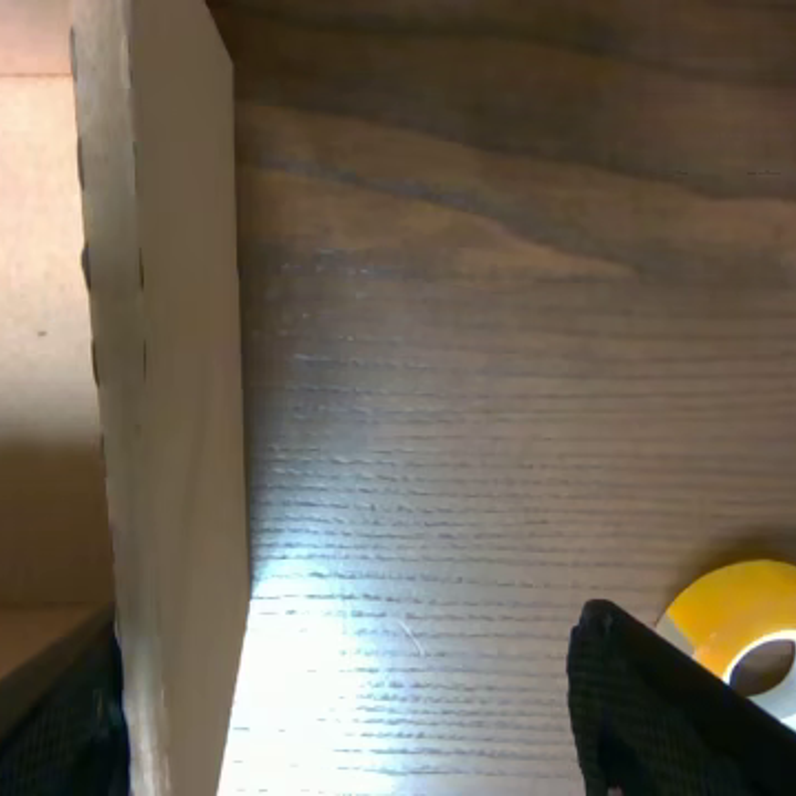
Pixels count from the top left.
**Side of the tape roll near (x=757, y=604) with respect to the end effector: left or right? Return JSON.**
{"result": "right"}

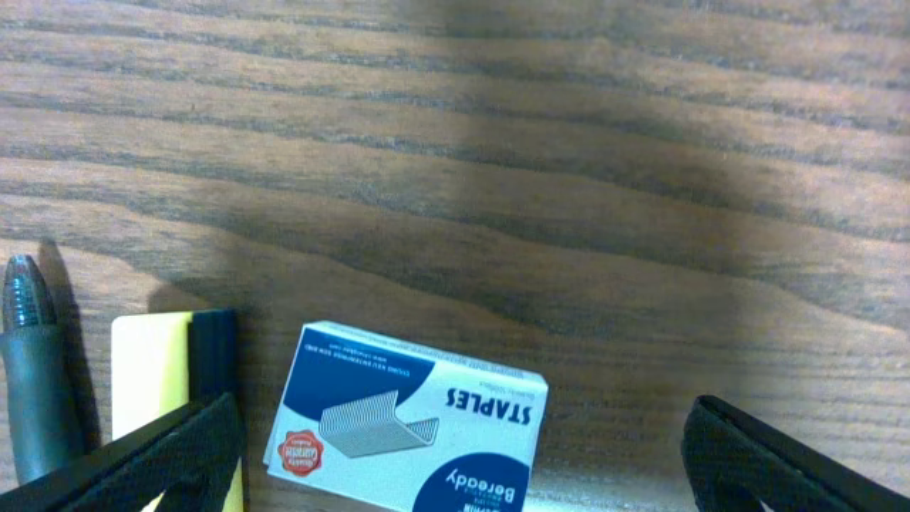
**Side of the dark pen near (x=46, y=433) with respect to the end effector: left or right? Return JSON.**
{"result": "left"}

